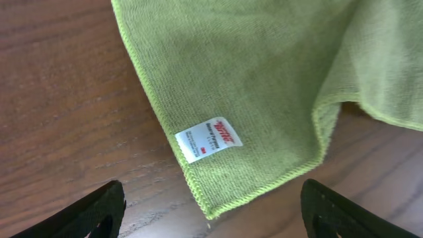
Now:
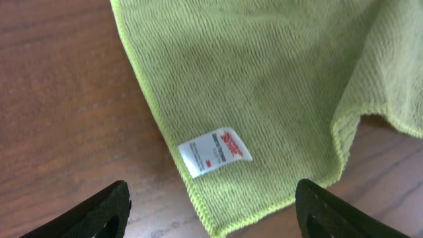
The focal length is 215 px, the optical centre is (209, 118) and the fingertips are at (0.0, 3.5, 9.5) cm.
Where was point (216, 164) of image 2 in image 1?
[210, 151]
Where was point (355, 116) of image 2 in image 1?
[333, 104]
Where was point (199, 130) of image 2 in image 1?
[194, 120]
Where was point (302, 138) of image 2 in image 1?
[288, 126]
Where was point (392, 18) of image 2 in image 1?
[368, 16]
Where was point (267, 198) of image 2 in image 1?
[257, 181]
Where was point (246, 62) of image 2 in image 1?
[237, 58]
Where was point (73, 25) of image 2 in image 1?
[77, 25]
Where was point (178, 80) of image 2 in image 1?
[174, 75]
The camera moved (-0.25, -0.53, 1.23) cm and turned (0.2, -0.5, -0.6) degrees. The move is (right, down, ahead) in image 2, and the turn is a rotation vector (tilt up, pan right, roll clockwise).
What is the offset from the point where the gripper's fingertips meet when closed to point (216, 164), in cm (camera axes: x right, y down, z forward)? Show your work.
In image 1: (210, 151)
Lens distortion: small
With the camera's turn undone = (210, 151) rotated by (-0.2, 0.5, 0.6) degrees = (212, 152)
Parallax in y = 152 - 164 = -12 px
Pixels from centre = 152 - 118 = 34 px
Depth = (focal length * move down - pixels from centre * move ahead) / parallax = (215 * (-0.53) - 34 * 1.23) / (-12) = (-113.95 - 41.82) / (-12) = -155.77 / (-12) = 13.0 cm
Right of the camera = (x - centre x) * depth / focal length = (216 - 209) * 13.0 / 215 = 0.4 cm
Down from the camera = (y - centre y) * depth / focal length = (164 - 118) * 13.0 / 215 = 2.8 cm
Offset = (right, down, depth) - fingertips = (0.4, 2.8, 13.0) - (0.0, 3.5, 9.5) = (0.4, -0.7, 3.5) cm
Would the fingertips close on that exact spot? no
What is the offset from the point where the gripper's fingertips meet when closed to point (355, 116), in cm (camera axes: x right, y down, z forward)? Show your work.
In image 1: (333, 104)
Lens distortion: small
With the camera's turn undone = (333, 104) rotated by (-0.2, 0.5, 0.6) degrees = (336, 106)
Parallax in x = 336 - 355 = -19 px
Pixels from centre = 336 - 209 = 127 px
Depth = (focal length * move right - pixels from centre * move ahead) / parallax = (215 * (-0.25) - 127 * 1.23) / (-19) = (-53.75 - 156.21) / (-19) = -209.96 / (-19) = 11.1 cm
Right of the camera = (x - centre x) * depth / focal length = (355 - 209) * 11.1 / 215 = 7.5 cm
Down from the camera = (y - centre y) * depth / focal length = (116 - 118) * 11.1 / 215 = -0.1 cm
Offset = (right, down, depth) - fingertips = (7.5, -0.1, 11.1) - (0.0, 3.5, 9.5) = (7.5, -3.6, 1.6) cm
Would the fingertips close on that exact spot? no
